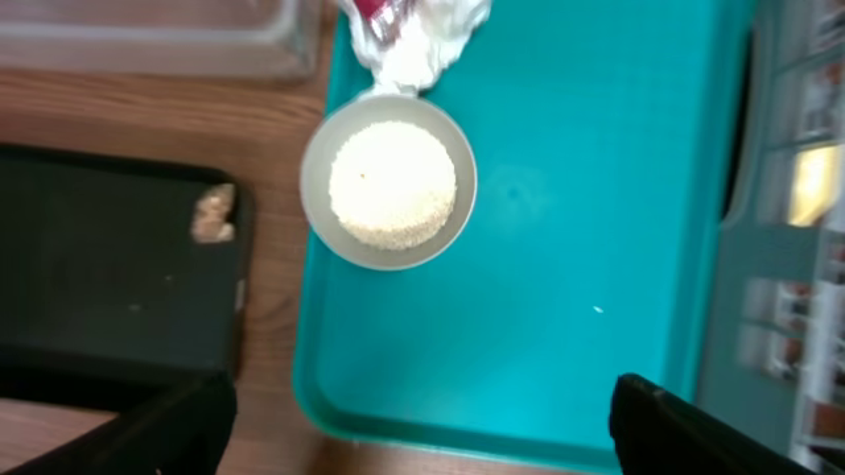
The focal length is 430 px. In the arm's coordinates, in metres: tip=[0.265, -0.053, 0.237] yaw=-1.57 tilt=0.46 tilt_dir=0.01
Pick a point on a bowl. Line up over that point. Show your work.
Bowl: pixel (376, 110)
Going straight down, the gripper lands at: (424, 281)
Error right in the image ≈ -0.035 m
Error up in the image ≈ 0.126 m
Image right, in the arm's axes = (cos(yaw), sin(yaw)) = (cos(-1.57), sin(-1.57)) = (0.001, -1.000)
Image up, in the arm's axes = (-sin(yaw), cos(yaw)) = (1.000, 0.001)
Move = error right · image right + error up · image up = -0.035 · (0.001, -1.000) + 0.126 · (1.000, 0.001) = (0.126, 0.035) m
Goal = tip + move = (0.265, -0.053) + (0.126, 0.035) = (0.391, -0.018) m
Length of the move = √(0.126² + 0.035²) = 0.131 m
Already lined up (within 0.02 m)? 0.131 ≥ 0.02, so no
